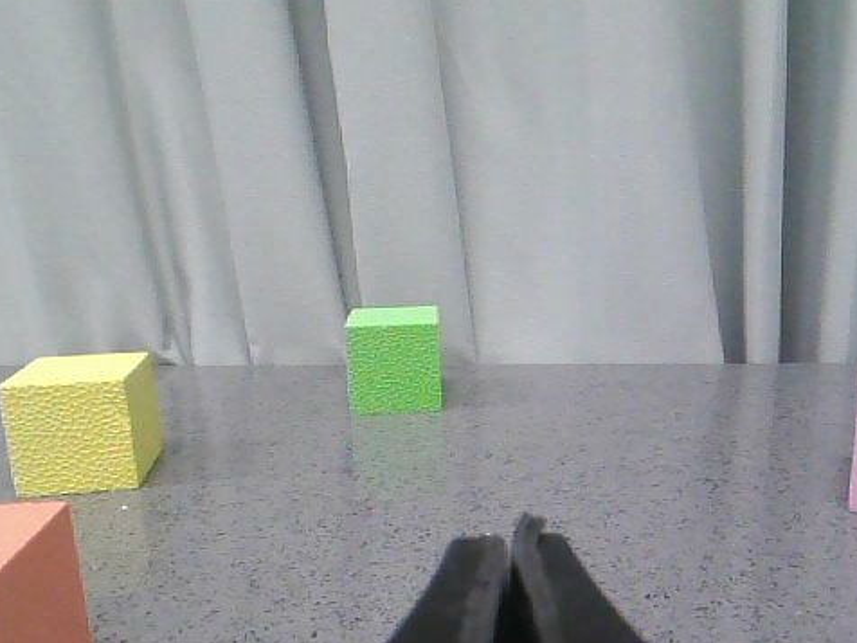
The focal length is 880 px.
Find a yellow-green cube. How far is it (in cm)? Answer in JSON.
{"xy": [81, 415], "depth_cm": 45.4}
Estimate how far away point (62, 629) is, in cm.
28.8
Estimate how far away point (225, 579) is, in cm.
37.3
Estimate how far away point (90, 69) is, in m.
0.673
